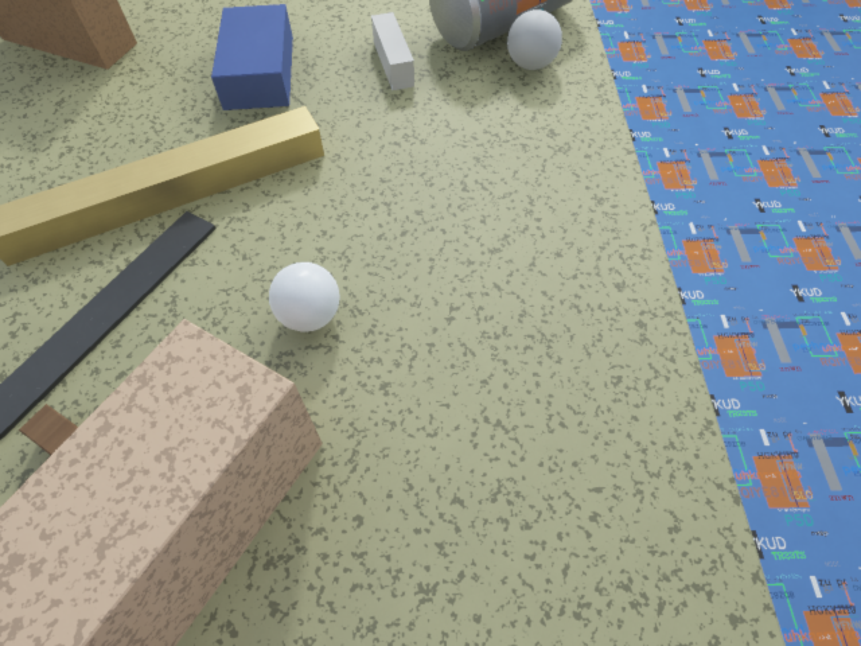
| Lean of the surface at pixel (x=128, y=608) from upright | 0 degrees |
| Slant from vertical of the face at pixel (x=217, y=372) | 90 degrees |
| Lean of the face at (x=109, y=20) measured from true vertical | 0 degrees |
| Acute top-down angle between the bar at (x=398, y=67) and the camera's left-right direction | 74 degrees |
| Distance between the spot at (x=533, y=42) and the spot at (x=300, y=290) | 11.0 in |
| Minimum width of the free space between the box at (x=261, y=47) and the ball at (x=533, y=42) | 6.9 in |
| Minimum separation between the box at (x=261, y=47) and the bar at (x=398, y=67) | 2.7 in |
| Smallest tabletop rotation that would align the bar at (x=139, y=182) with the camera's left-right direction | 27 degrees |
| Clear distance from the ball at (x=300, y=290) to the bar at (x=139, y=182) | 4.2 in |
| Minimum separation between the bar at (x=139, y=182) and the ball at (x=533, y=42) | 6.7 in |
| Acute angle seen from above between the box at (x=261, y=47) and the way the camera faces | 5 degrees |
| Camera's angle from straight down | 32 degrees |
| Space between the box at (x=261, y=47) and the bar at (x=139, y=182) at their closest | 1.4 in |
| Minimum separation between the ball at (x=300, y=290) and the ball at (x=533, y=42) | 9.8 in |
